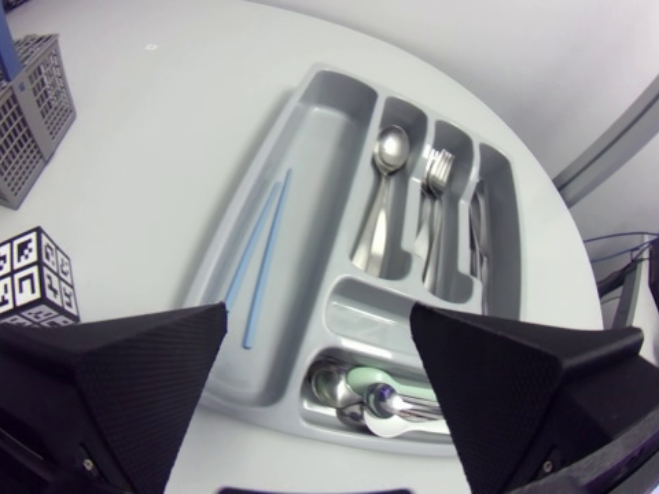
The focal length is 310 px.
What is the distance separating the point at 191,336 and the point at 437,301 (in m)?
0.20

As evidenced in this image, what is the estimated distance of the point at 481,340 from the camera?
0.211ft

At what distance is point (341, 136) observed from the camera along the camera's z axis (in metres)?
0.35

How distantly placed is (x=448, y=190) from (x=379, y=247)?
0.437ft

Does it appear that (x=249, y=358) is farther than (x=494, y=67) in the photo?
No

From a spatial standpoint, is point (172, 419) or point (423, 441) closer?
point (172, 419)

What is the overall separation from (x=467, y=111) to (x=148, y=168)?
51.1 cm

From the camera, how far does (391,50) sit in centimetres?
51.9

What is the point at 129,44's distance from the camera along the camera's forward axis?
0.34 m

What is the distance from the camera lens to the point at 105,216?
23.1 centimetres

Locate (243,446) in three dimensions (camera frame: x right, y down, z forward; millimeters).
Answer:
(-62, 149, 190)

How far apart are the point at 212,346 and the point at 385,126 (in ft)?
1.08

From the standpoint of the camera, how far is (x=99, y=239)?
0.725ft

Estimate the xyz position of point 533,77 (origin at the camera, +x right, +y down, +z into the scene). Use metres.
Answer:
(0.463, -0.373, 0.514)

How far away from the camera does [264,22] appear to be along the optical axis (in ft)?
1.47

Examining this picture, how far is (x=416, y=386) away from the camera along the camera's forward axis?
23.6 cm

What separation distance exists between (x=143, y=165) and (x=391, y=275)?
261mm

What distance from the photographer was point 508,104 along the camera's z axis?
1.971 ft

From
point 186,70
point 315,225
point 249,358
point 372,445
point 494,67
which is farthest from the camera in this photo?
point 494,67

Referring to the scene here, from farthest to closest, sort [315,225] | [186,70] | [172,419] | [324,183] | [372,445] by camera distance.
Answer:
[186,70] → [324,183] → [315,225] → [372,445] → [172,419]

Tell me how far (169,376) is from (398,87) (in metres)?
0.51

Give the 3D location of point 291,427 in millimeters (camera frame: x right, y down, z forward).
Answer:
(-24, 119, 180)

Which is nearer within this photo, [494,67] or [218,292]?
[218,292]
